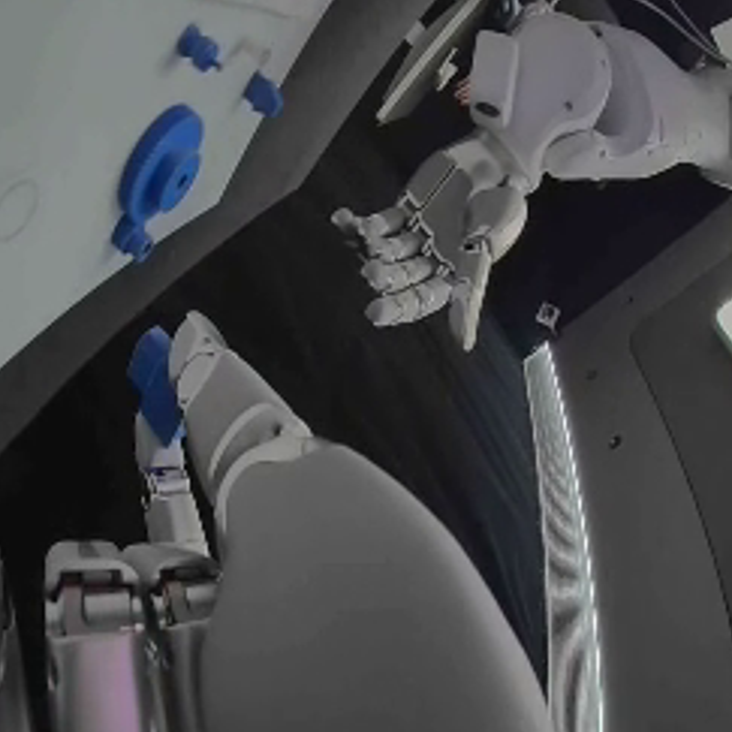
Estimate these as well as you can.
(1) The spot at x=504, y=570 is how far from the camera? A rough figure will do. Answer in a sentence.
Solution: The z-distance from the camera to the spot at x=504, y=570 is 145 cm.
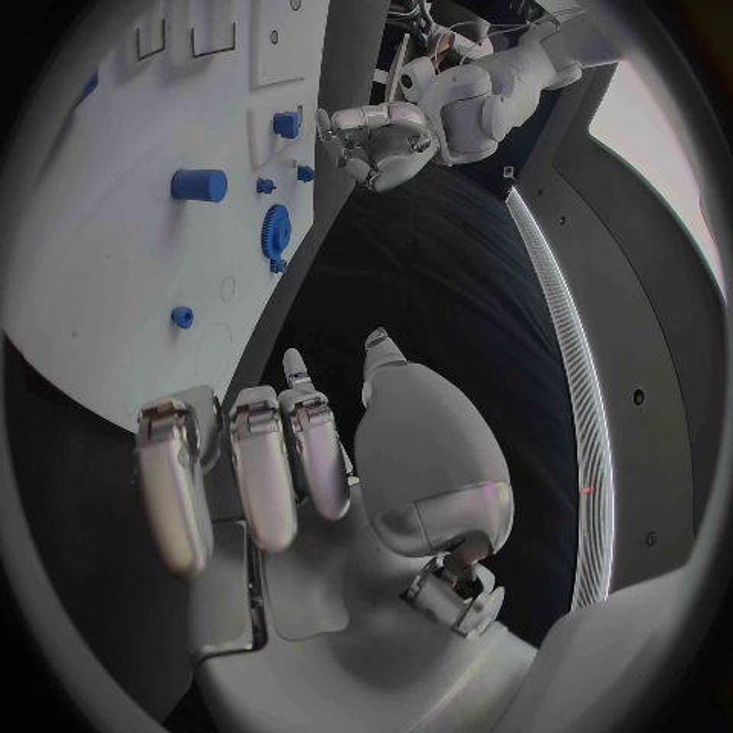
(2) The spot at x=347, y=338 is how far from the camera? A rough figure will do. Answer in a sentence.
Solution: The z-distance from the camera to the spot at x=347, y=338 is 76 cm.
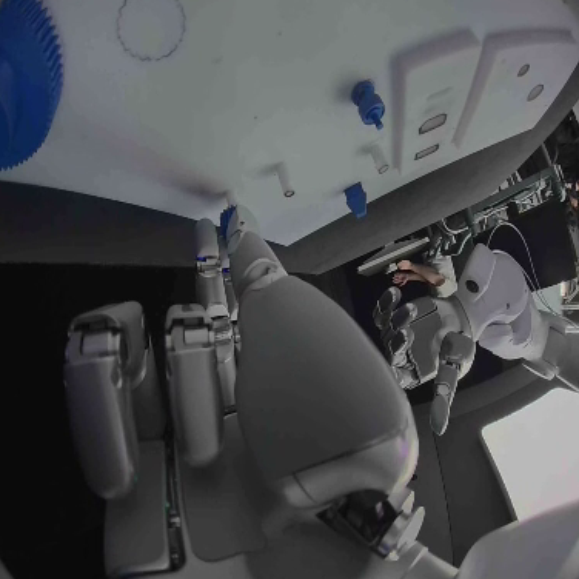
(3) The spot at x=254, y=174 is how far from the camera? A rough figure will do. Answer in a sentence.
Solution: The z-distance from the camera to the spot at x=254, y=174 is 13 cm.
